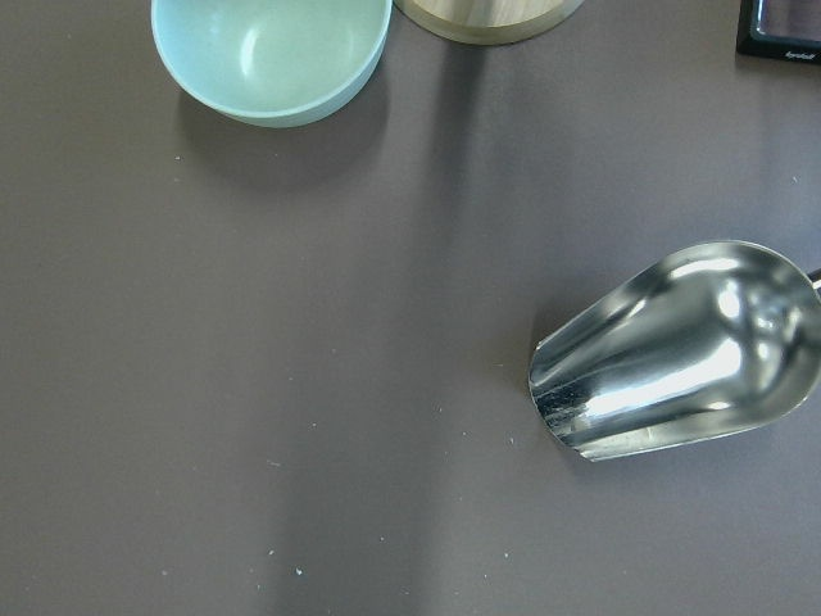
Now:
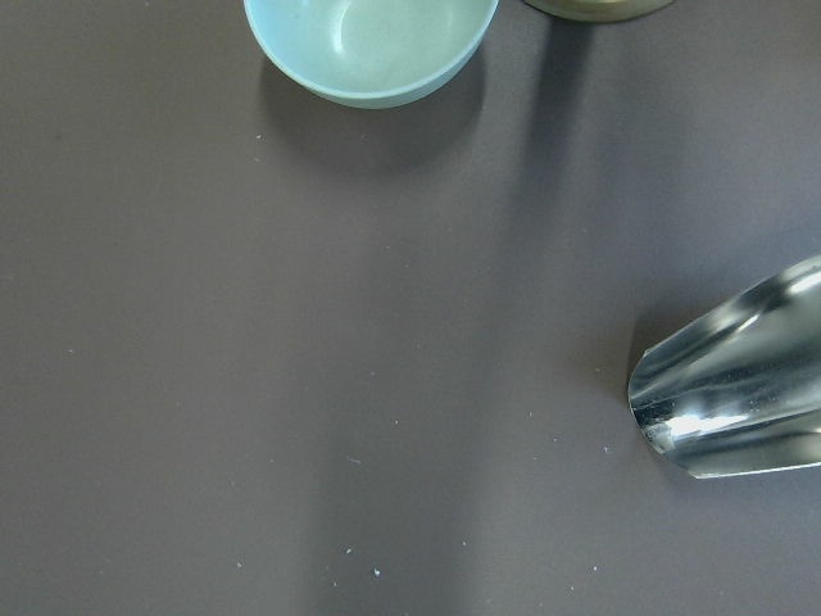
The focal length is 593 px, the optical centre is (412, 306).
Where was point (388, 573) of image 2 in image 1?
[311, 571]
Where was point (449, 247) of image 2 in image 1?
[360, 255]
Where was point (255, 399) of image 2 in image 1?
[178, 409]
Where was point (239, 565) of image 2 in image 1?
[164, 573]
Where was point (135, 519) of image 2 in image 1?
[60, 533]
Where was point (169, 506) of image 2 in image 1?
[94, 519]
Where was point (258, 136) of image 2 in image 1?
[176, 158]
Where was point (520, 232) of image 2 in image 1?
[425, 240]
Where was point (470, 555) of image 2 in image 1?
[388, 549]
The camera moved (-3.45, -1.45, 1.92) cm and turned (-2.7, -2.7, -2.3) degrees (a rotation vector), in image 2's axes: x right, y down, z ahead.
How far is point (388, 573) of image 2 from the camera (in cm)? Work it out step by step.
In image 1: (311, 571)
Lens distortion: small
Corrected for the turn = (311, 571) rotated by (2.7, 2.7, 2.3) degrees = (332, 533)
Disparity in x = 332 - 388 = -56 px
Pixels from centre = 332 - 412 = -80 px
Depth = (focal length * move right - pixels from centre * move ahead) / disparity = (593 * (-3.45) - (-80) * 1.92) / (-56) = (-2045.85 - (-153.6)) / (-56) = -1892.25 / (-56) = 33.8 cm
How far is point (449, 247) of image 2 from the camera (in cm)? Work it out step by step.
In image 1: (360, 255)
Lens distortion: small
Corrected for the turn = (360, 255) rotated by (2.7, 2.7, 2.3) degrees = (391, 225)
Disparity in x = 391 - 449 = -58 px
Pixels from centre = 391 - 412 = -21 px
Depth = (focal length * move right - pixels from centre * move ahead) / disparity = (593 * (-3.45) - (-21) * 1.92) / (-58) = (-2045.85 - (-40.32)) / (-58) = -2005.53 / (-58) = 34.6 cm
